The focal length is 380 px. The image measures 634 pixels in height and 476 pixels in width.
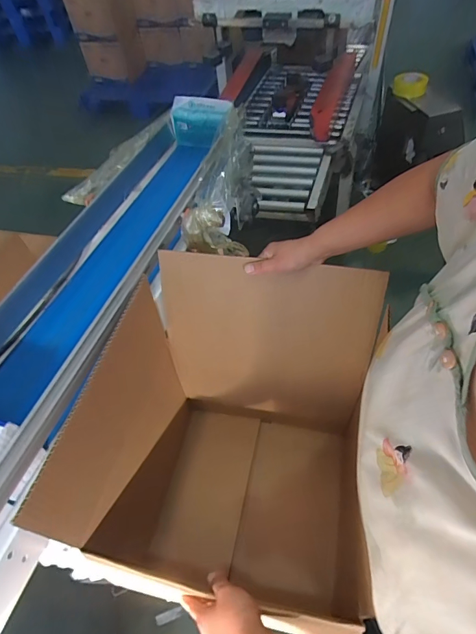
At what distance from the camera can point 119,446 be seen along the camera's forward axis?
1.875ft

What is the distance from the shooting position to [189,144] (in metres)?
0.92

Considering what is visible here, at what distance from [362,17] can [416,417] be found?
5.591 feet

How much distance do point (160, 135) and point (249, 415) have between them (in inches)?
26.79

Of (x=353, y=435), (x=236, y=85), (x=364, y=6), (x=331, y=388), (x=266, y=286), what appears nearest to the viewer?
(x=266, y=286)

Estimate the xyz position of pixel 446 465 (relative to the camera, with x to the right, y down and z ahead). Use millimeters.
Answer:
(122, 87, 211)

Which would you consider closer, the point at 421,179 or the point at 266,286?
the point at 421,179

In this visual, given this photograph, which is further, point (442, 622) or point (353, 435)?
point (353, 435)

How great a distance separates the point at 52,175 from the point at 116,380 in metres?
2.48

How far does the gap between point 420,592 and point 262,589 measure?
547 millimetres

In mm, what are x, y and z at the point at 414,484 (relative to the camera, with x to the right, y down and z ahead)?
(110, 105, 226)

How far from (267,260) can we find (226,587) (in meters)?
0.43

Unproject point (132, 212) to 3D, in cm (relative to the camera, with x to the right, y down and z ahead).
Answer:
(-22.2, -21.9, 81.5)

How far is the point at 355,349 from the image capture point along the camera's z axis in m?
0.61

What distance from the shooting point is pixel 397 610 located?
245mm

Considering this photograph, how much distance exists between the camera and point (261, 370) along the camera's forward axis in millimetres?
680

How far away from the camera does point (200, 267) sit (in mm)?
590

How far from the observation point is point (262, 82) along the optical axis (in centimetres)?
211.4

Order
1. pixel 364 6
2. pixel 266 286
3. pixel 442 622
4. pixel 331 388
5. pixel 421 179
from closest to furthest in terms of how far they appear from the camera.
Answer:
1. pixel 442 622
2. pixel 421 179
3. pixel 266 286
4. pixel 331 388
5. pixel 364 6

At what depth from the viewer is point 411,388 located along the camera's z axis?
0.847 feet

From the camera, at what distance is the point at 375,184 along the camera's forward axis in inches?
90.72

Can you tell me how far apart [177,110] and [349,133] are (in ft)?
3.58

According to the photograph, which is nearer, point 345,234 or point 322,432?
point 345,234
